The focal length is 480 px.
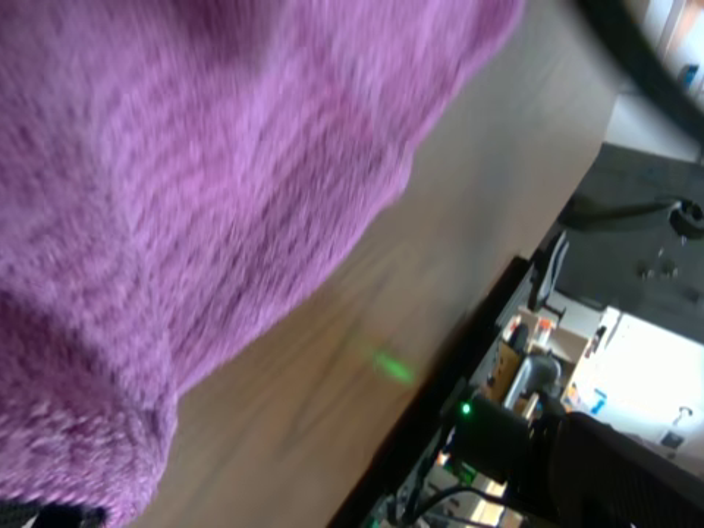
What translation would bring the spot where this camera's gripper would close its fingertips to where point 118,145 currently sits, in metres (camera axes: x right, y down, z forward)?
(-0.045, -0.060, 0.006)

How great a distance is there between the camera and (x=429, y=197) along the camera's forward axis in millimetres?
268

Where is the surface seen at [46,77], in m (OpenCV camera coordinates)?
(-0.056, -0.034, 0.084)

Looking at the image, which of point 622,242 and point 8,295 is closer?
point 8,295

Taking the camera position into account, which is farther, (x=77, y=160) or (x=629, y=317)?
(x=629, y=317)

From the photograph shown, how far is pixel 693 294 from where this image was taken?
2.941 metres

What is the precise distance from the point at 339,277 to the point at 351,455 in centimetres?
17.6

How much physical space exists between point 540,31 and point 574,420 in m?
0.300

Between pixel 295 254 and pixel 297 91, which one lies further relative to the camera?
pixel 295 254

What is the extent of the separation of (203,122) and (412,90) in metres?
0.109

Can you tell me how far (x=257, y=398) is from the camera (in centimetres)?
20.0

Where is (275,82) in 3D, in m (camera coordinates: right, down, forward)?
(-0.022, -0.051, 0.133)

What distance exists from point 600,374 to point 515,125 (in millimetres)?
3603

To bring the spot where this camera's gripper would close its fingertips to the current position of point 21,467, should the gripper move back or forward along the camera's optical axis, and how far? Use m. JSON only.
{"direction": "back", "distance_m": 0.028}

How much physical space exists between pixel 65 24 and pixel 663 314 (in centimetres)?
365.4

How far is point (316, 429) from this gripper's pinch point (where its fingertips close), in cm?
17.9

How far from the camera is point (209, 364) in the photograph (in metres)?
0.157

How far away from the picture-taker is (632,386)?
3342mm

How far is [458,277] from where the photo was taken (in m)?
0.386

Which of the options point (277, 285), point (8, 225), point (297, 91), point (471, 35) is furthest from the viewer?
point (471, 35)

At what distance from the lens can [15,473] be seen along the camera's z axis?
0.065 meters

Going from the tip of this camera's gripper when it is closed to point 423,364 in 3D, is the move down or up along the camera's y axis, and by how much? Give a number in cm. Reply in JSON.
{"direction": "down", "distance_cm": 5.0}

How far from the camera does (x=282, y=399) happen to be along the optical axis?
21.8 cm

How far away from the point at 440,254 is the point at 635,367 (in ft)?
11.729

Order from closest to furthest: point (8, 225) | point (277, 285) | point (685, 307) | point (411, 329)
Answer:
point (8, 225) < point (277, 285) < point (411, 329) < point (685, 307)

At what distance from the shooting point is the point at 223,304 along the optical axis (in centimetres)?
15.0

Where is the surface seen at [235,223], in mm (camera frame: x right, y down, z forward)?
(-35, -12, 142)
